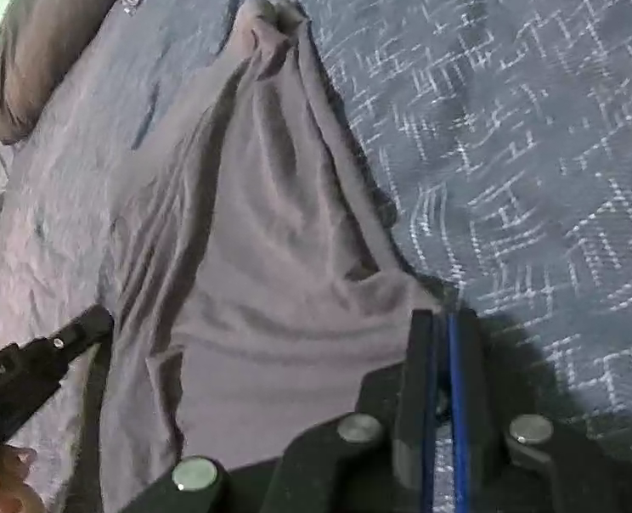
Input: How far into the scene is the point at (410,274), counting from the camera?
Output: 15.0cm
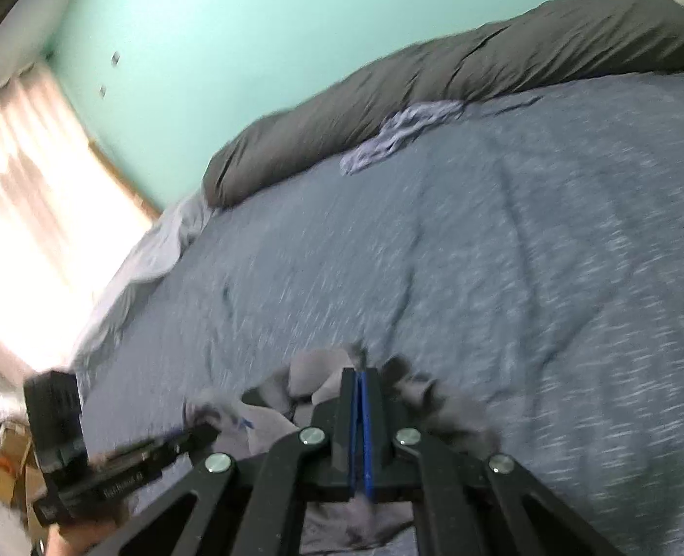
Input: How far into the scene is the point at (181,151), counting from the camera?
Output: 138.3cm
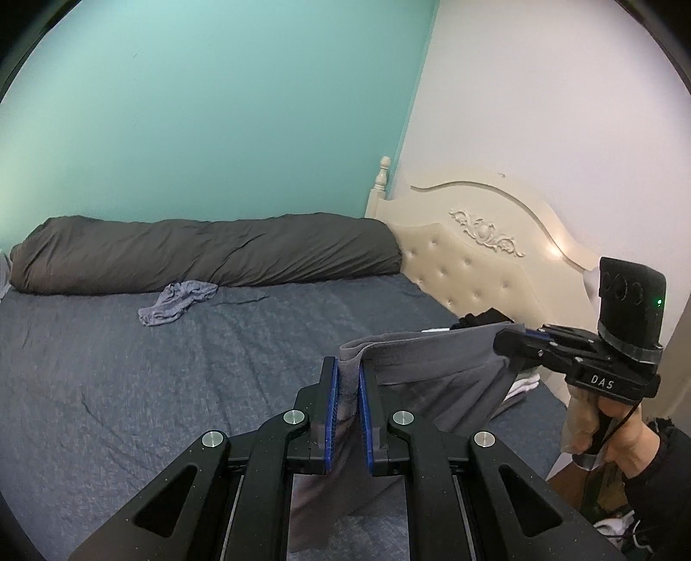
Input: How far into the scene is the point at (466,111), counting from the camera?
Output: 98.1cm
